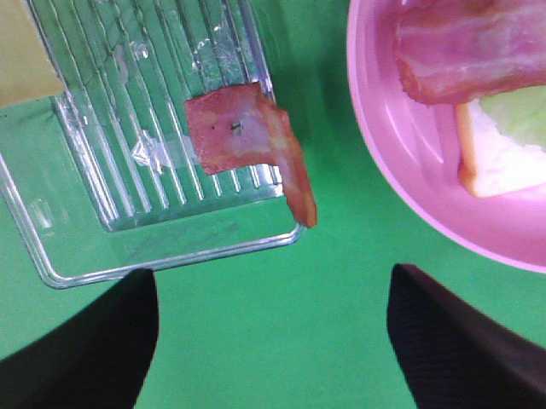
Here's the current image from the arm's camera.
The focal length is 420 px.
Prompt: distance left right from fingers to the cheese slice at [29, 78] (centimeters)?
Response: Left 11.8 centimeters.

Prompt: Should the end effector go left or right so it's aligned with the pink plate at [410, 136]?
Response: Right.

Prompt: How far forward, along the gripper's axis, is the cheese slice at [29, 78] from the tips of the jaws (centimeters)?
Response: ~11.6 centimeters.

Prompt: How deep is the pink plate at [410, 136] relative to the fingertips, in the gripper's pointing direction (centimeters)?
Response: ~9.6 centimeters.

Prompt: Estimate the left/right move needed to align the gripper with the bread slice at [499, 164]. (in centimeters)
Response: Right 10.3 centimeters.

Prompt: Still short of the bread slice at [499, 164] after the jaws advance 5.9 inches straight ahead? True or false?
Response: False.

